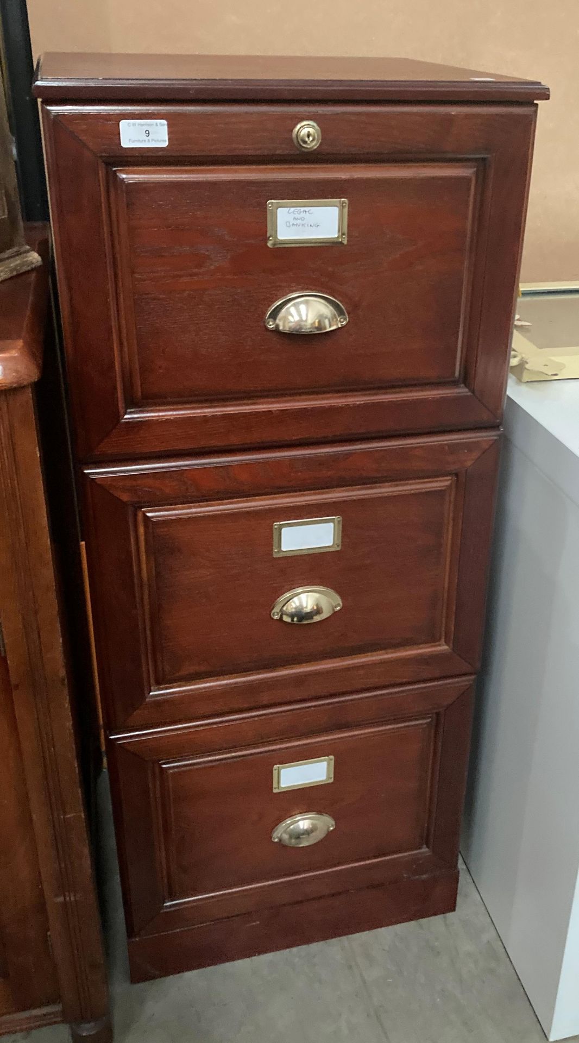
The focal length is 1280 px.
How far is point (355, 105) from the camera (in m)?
1.235
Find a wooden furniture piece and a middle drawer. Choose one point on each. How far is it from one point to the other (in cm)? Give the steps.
Wooden furniture piece: pixel (286, 455), depth ≈ 136.5 cm
Middle drawer: pixel (286, 575), depth ≈ 143.9 cm
Gap across the image ≈ 13.1 cm
Depth gap = 143.9 - 136.5 = 7.4 cm
Straight-line distance = √(gap across the image² + depth gap²) = √(13.1² + 7.4²) = 15.0 cm
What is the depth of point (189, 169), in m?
1.225
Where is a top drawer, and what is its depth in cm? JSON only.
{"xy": [224, 272], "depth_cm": 126.6}
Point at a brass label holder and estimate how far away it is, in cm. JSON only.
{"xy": [307, 222], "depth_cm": 126.9}
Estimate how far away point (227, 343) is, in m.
1.295
